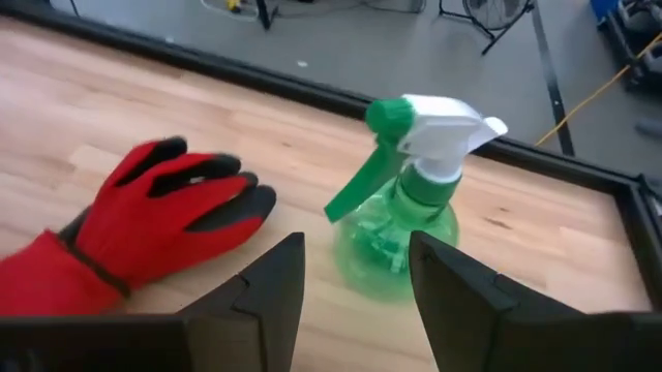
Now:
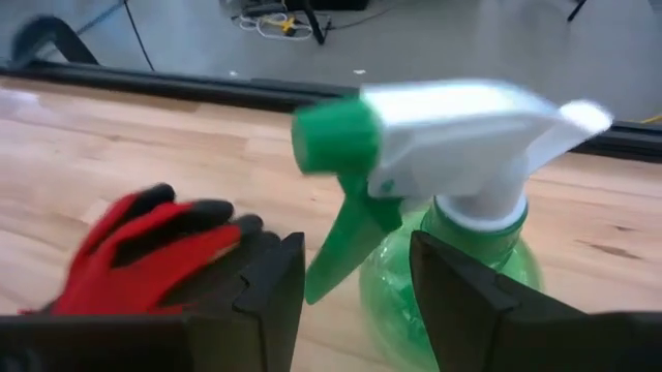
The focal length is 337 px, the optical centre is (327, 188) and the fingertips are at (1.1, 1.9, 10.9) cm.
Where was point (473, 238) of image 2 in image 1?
[432, 187]
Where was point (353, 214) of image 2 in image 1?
[379, 161]
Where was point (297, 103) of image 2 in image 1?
[278, 86]
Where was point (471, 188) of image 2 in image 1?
[439, 155]
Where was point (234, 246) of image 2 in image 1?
[240, 193]
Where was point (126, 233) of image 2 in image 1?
[160, 171]
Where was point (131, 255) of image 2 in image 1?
[162, 189]
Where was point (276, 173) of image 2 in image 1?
[258, 142]
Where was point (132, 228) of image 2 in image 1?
[166, 168]
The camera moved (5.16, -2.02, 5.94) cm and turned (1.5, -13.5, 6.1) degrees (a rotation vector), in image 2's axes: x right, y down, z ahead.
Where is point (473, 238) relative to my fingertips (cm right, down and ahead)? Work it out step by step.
Match in image 1: (432, 187)
Lens distortion: small
Without the rotation = (432, 187) rotated by (-1.5, 13.5, -6.1) degrees = (527, 179)
Disparity in y = 179 - 238 = -59 px
Pixels from centre = 179 - 188 = -9 px
Depth = (focal length * move down - pixels from centre * move ahead) / disparity = (337 * (-2.02) - (-9) * 5.94) / (-59) = (-680.74 - (-53.46)) / (-59) = -627.28 / (-59) = 10.6 cm
Right of the camera = (x - centre x) * depth / focal length = (473 - 327) * 10.6 / 337 = 4.6 cm
Down from the camera = (y - centre y) * depth / focal length = (238 - 188) * 10.6 / 337 = 1.6 cm
Offset = (right, down, depth) - fingertips = (4.6, 1.6, 10.6) - (1.1, 1.9, 10.9) = (3.5, -0.3, -0.3) cm
Is that point where the fingertips would close? maybe
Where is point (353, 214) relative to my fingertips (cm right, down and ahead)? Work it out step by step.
Match in image 1: (379, 161)
Lens distortion: small
Without the rotation = (379, 161) rotated by (-1.5, 13.5, -6.1) degrees = (462, 158)
Disparity in x = 462 - 353 = 109 px
Pixels from centre = 462 - 327 = 135 px
Depth = (focal length * move right - pixels from centre * move ahead) / disparity = (337 * 5.16 - 135 * 5.94) / 109 = (1738.92 - 801.9) / 109 = 937.02 / 109 = 8.6 cm
Right of the camera = (x - centre x) * depth / focal length = (353 - 327) * 8.6 / 337 = 0.7 cm
Down from the camera = (y - centre y) * depth / focal length = (214 - 188) * 8.6 / 337 = 0.7 cm
Offset = (right, down, depth) - fingertips = (0.7, 0.7, 8.6) - (1.1, 1.9, 10.9) = (-0.4, -1.2, -2.3) cm
Is that point where the fingertips would close? no
